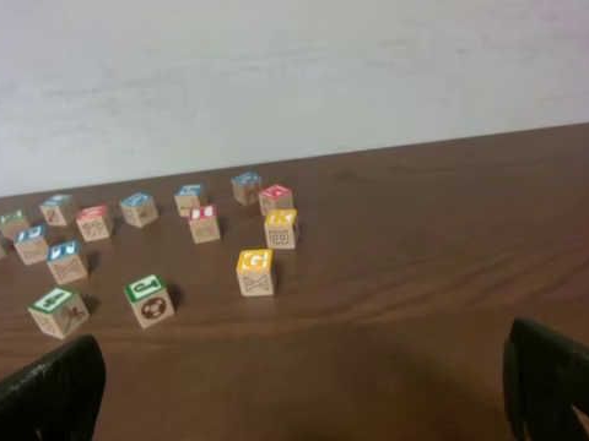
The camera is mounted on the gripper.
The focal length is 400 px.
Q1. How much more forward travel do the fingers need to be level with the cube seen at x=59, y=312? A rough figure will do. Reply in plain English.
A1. 195 mm along the approach axis.

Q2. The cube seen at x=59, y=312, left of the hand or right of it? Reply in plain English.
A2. Confirmed: left.

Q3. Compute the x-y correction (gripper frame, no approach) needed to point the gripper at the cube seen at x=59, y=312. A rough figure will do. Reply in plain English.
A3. Move the gripper 198 mm left and 138 mm down.

